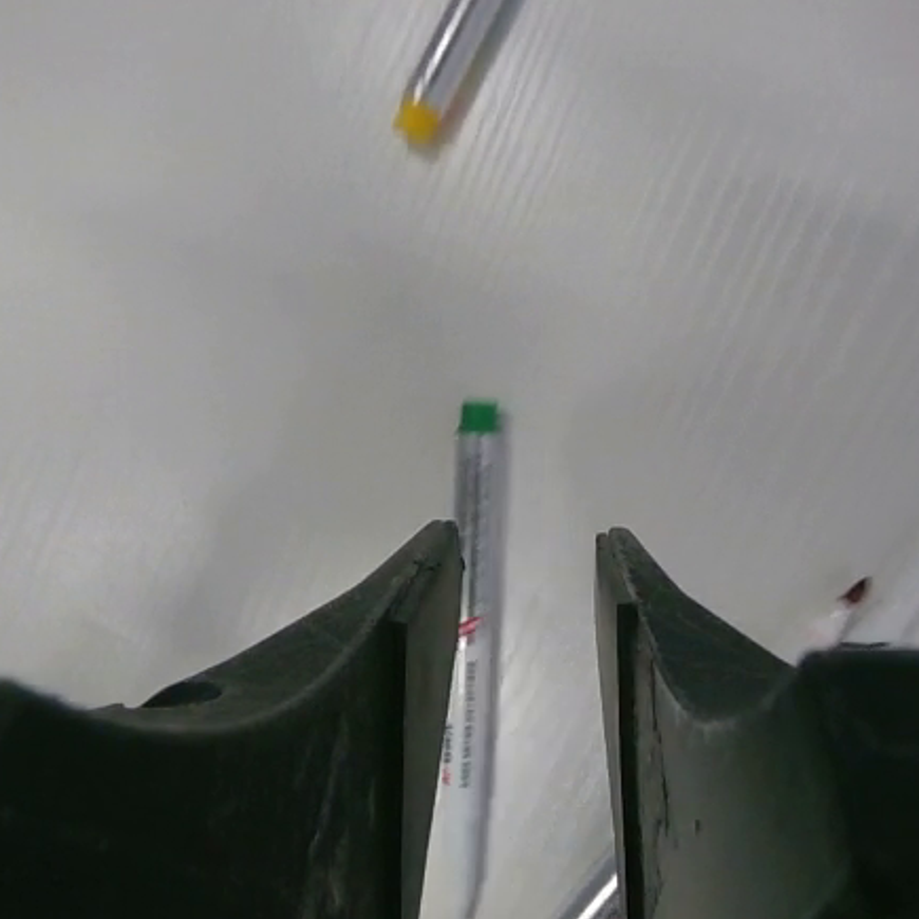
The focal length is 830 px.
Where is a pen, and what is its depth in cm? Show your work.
Pixel: (474, 9)
Endpoints: (437, 25), (482, 48)
Size in the image = √((482 - 437)² + (48 - 25)²) = 51 px
Real size ≈ 1.2 cm
Depth = focal length · real size / size in the image = 830 · 1.2 / 51 = 19.5 cm
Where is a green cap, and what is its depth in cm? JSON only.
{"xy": [480, 417], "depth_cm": 19.9}
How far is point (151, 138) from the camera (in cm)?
21.1
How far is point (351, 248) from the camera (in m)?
0.204
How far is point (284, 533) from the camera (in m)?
0.208
